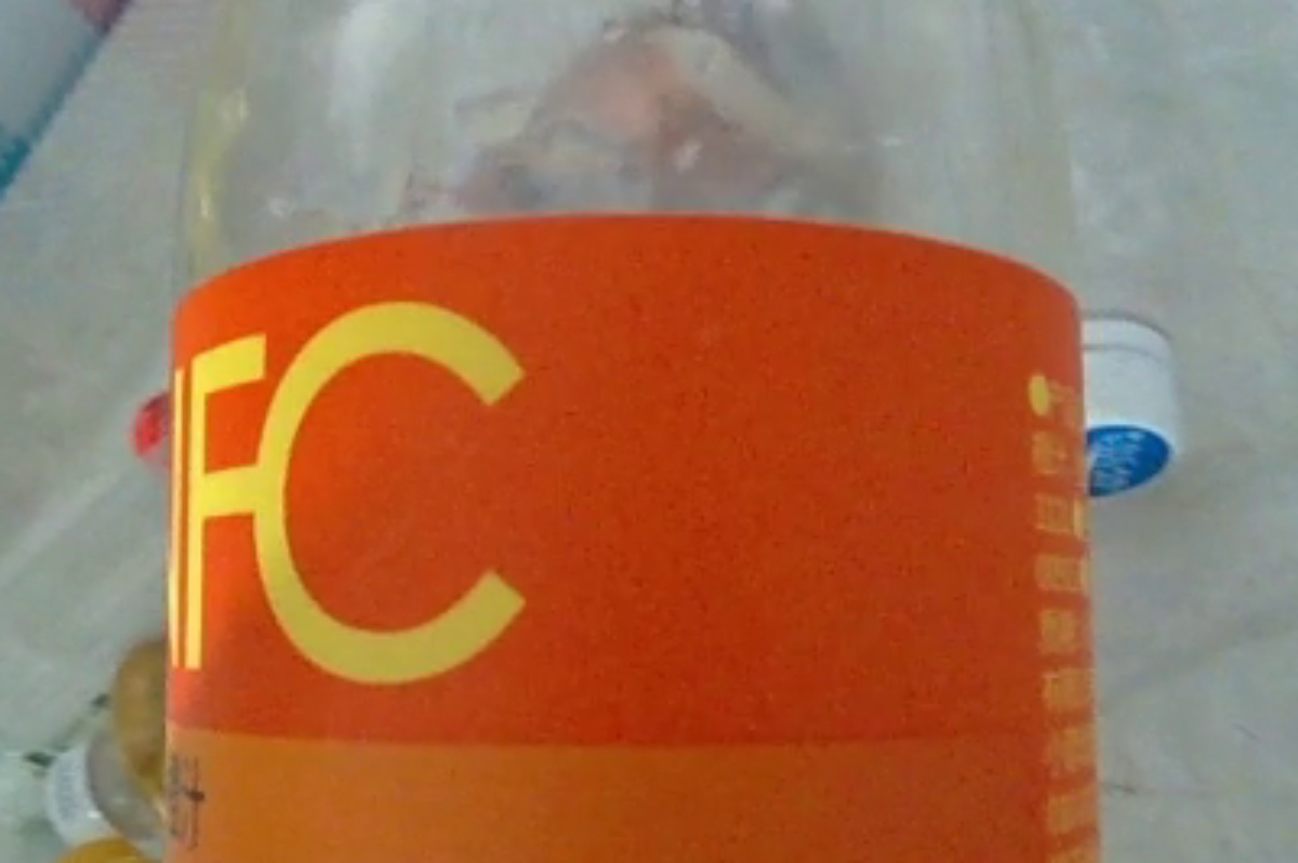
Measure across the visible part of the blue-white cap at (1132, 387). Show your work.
Actual span ≈ 3.2 cm
Opposite edges: (1130, 321), (1137, 489)
Span in the image = sqrt((1137 - 1130)^2 + (489 - 321)^2) = 168 px
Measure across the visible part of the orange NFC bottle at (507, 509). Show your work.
Actual span ≈ 4.8 cm
Opposite edges: (176, 509), (1082, 509)
Span in the image = 1082 - 176 = 906 px
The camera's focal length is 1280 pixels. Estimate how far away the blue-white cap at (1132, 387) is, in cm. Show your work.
Distance = focal length * actual span / span in the image = 1280 * 3.2 / 168 = 24.4 cm
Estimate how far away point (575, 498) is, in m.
0.06
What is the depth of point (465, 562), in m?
0.06
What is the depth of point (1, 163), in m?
0.73
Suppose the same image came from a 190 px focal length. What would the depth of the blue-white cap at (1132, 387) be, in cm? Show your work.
Distance = focal length * actual span / span in the image = 190 * 3.2 / 168 = 3.6 cm
